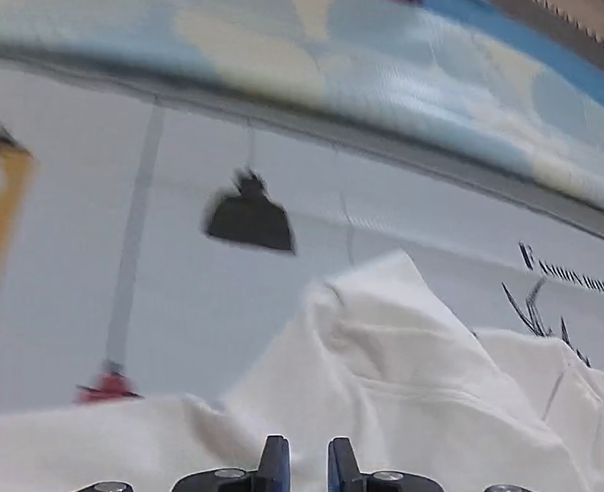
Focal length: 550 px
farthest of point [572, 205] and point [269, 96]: Point [572, 205]
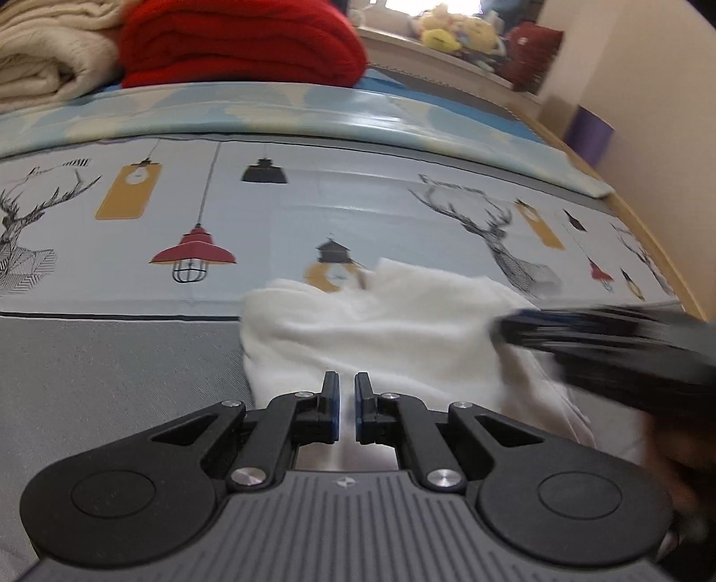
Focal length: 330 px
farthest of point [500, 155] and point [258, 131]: Point [500, 155]
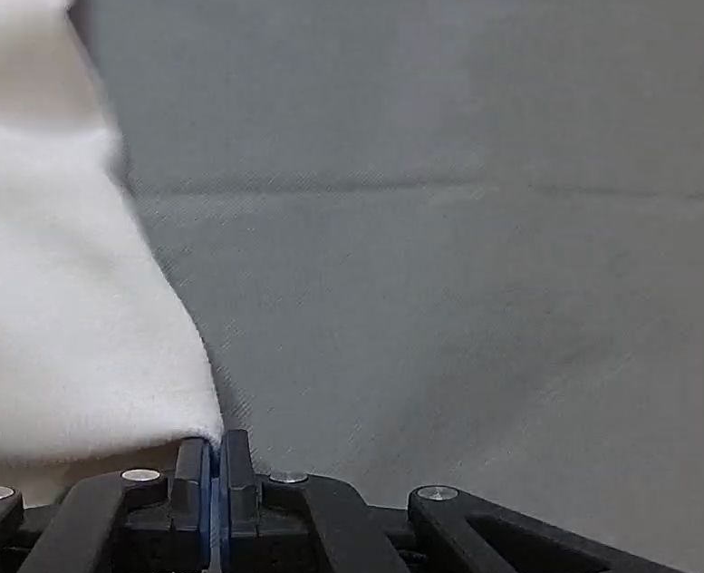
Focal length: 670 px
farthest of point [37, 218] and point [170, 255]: Point [170, 255]
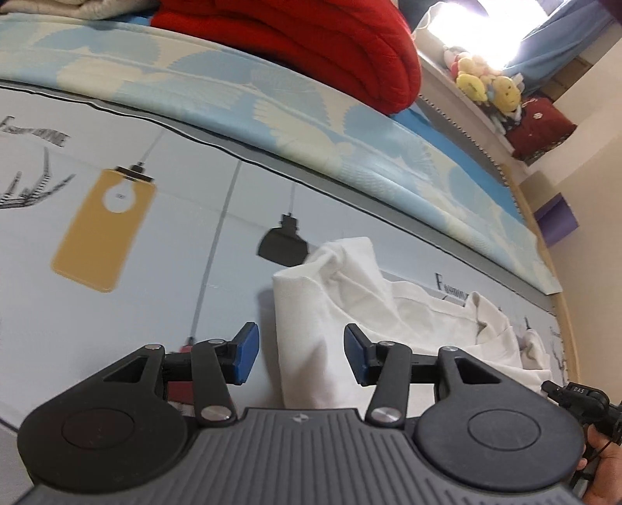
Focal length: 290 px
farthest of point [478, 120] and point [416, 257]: Point [478, 120]
